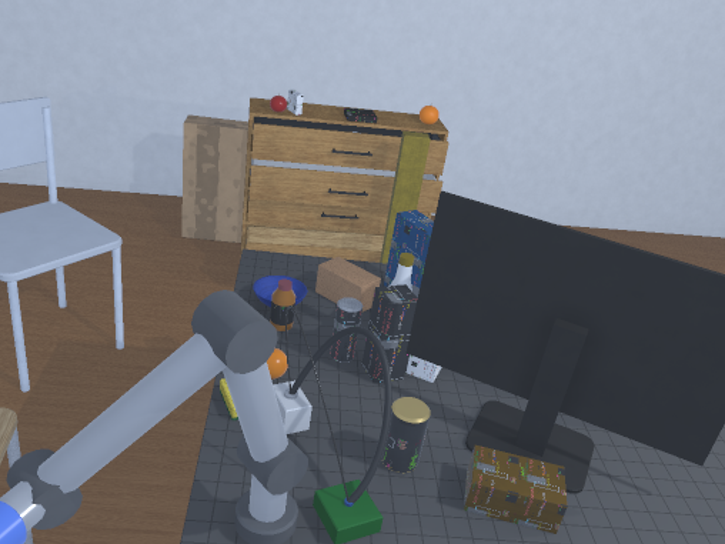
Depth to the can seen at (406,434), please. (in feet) About 3.8 ft.
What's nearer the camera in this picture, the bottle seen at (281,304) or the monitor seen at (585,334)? The monitor.
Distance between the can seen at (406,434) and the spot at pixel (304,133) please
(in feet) About 5.9 ft.
